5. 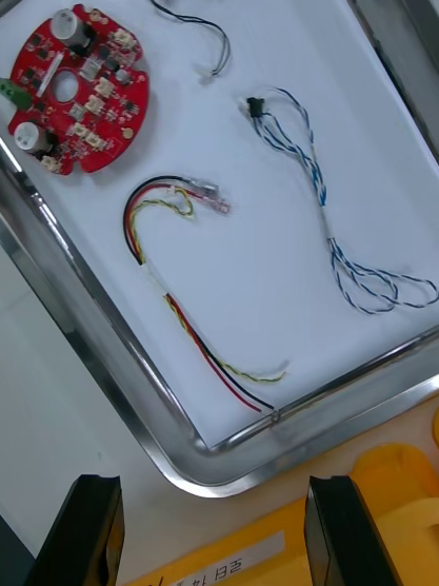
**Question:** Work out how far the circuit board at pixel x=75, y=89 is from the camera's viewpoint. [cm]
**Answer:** 24.1

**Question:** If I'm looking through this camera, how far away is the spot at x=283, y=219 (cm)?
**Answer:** 25.1

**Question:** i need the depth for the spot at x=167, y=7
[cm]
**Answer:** 23.2

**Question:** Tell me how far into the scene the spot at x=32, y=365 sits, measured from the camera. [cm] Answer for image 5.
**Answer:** 29.2

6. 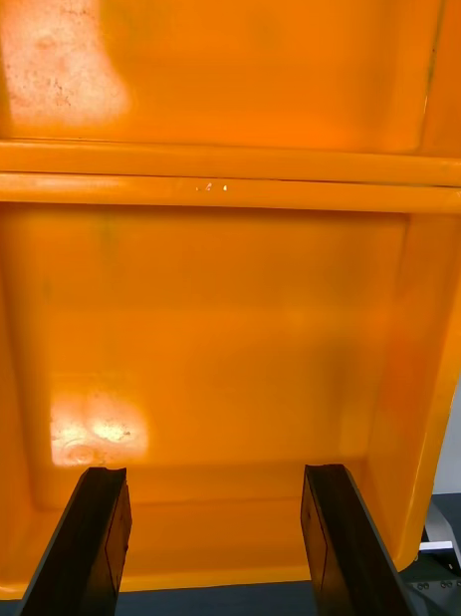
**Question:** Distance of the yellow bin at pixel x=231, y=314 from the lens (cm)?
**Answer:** 30.4

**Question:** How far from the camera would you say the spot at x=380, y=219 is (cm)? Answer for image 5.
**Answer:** 24.5

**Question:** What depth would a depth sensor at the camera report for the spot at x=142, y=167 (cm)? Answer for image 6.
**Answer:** 20.5

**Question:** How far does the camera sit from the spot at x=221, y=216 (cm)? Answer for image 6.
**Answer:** 27.8

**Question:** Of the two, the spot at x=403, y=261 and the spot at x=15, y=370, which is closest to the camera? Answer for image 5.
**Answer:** spot at x=403, y=261

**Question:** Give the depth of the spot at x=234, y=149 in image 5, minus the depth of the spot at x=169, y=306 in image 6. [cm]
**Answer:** -5.2

